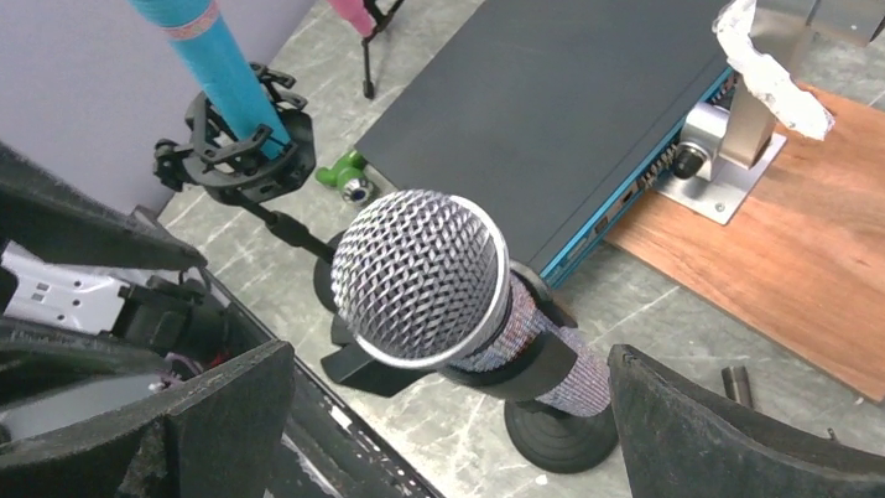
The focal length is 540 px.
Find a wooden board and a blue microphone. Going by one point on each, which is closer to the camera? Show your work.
Wooden board: at (843, 259), depth ≈ 43.8 cm
Blue microphone: at (217, 53), depth ≈ 31.2 cm
Compare the depths: 31.2 < 43.8
Answer: blue microphone
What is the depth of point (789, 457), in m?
0.071
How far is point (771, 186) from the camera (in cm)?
47.6
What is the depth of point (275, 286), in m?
0.674
